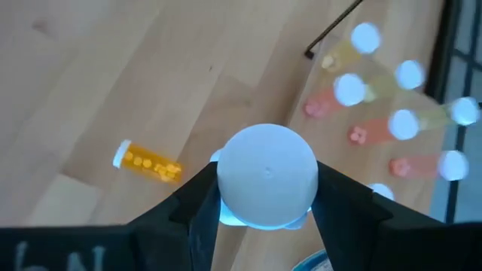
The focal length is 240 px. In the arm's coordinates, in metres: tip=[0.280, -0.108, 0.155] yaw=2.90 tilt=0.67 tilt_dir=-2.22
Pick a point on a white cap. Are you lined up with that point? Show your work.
White cap: pixel (453, 162)
Going straight down, the gripper lands at: (262, 176)
Offset right in the image ≈ 0.208 m
Offset up in the image ≈ 0.020 m
Image right, in the arm's axes = (cos(yaw), sin(yaw)) = (cos(2.90), sin(2.90)) = (-0.971, 0.239)
Image up, in the arm's axes = (-sin(yaw), cos(yaw)) = (-0.239, -0.971)
Move = offset right · image right + offset up · image up = 0.208 · (-0.971, 0.239) + 0.020 · (-0.239, -0.971) = (-0.207, 0.030) m
New position = tip + move = (0.280, -0.108) + (-0.207, 0.030) = (0.073, -0.078) m
Length of the move = √((-0.207)² + 0.030²) = 0.209 m
Lined up (within 0.02 m)? 0.209 ≥ 0.02, so no
